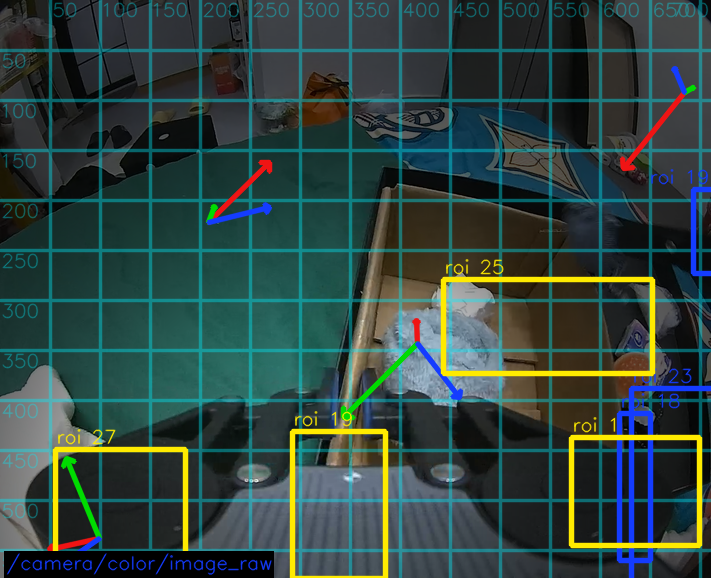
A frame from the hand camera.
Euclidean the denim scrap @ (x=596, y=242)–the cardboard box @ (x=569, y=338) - 75 millimetres.
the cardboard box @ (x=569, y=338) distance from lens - 198 millimetres.
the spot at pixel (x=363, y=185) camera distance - 386 millimetres.
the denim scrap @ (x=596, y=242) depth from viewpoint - 156 millimetres.
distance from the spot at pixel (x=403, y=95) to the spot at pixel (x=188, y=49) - 1599 millimetres.
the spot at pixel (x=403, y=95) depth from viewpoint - 1398 millimetres.
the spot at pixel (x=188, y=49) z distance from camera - 1621 millimetres.
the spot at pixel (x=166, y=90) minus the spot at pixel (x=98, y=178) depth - 852 millimetres.
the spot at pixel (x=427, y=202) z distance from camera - 230 millimetres.
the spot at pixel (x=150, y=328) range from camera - 272 millimetres.
